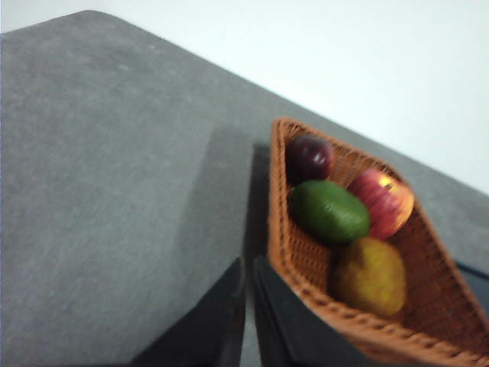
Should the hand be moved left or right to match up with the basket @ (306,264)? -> right
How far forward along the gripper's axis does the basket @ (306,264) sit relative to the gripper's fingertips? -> 16.8 cm
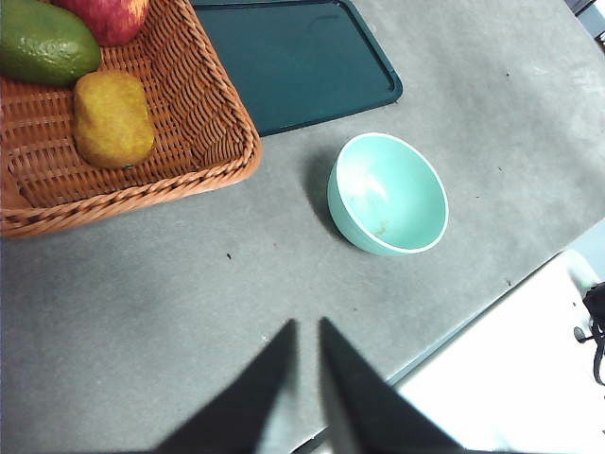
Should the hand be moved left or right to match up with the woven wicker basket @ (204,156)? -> left
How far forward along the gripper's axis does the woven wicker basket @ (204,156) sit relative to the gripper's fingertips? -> 25.2 cm
